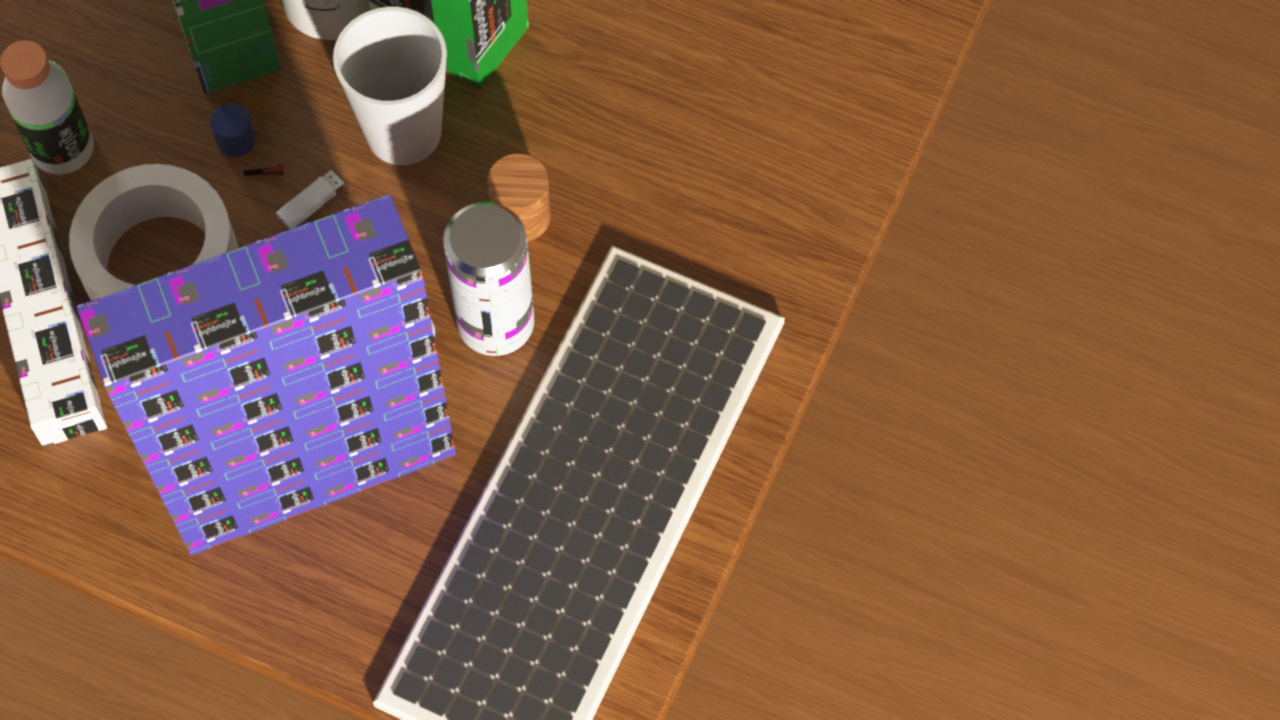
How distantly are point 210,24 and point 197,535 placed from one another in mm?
355

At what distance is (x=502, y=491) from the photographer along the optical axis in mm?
1616

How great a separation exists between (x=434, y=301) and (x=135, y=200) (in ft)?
0.71

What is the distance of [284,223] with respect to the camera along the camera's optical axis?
5.608ft

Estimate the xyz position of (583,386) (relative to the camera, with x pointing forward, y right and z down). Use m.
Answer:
(1.646, -0.038, 0.018)

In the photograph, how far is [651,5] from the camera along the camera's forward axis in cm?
178.4

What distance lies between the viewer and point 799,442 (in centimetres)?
257.5

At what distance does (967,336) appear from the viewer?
2.62m

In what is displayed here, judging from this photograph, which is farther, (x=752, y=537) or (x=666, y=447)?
(x=752, y=537)

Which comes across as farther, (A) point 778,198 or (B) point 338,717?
(B) point 338,717

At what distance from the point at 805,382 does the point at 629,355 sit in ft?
0.40

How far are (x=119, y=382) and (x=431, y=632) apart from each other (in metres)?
0.32

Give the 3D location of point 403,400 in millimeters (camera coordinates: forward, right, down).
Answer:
(1529, -148, 25)

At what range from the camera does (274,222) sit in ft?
5.62

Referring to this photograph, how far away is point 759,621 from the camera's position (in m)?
2.50

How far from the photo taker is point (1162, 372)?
102.65 inches

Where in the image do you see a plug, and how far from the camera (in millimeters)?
[309, 200], 1711 millimeters

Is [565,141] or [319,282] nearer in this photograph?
[319,282]

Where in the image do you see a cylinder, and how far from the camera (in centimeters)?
[522, 191], 166.4 centimeters
